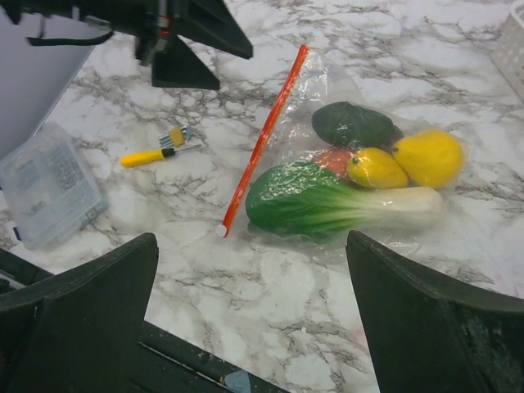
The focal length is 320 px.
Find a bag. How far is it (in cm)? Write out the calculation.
Pixel: (337, 165)
Endpoints: (258, 138), (436, 222)
Span in the image = √((436 - 258)² + (222 - 138)²) = 197 px
Real span ≈ 23.5 cm
Distance = focal length · real span / span in the image = 320 · 23.5 / 197 = 38.2 cm
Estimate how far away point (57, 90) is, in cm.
70.4
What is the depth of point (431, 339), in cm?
7.5
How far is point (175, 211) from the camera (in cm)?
50.5
